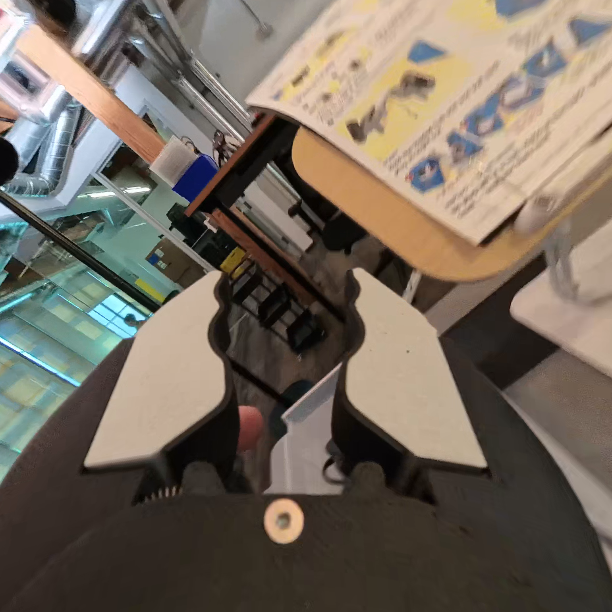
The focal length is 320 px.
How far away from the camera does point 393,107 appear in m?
0.288

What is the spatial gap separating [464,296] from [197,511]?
493 millimetres

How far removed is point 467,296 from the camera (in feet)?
1.552

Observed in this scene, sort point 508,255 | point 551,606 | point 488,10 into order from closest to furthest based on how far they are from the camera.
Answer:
1. point 551,606
2. point 508,255
3. point 488,10

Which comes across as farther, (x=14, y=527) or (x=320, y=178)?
(x=320, y=178)

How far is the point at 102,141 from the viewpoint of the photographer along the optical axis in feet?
10.497

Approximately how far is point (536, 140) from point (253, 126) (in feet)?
4.348

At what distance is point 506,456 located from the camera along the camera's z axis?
65 mm

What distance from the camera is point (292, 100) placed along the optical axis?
0.350 metres

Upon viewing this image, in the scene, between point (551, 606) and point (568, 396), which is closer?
point (551, 606)

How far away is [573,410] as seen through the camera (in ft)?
0.956

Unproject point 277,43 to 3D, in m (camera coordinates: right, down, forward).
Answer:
(-0.356, -3.065, 3.636)

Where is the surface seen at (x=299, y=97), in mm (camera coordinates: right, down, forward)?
(-9, -229, 346)

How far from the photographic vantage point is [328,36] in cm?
38.3

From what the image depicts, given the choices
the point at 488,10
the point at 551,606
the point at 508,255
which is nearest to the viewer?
the point at 551,606

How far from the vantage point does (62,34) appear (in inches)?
94.13

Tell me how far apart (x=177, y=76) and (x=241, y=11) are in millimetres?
1039

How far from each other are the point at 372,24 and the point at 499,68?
0.482ft

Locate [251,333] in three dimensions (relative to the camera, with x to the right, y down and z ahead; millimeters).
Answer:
(-636, 309, 3598)

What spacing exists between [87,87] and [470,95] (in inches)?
106.13

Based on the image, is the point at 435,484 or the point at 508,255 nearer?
the point at 435,484

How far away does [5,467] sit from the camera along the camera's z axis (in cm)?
398.5
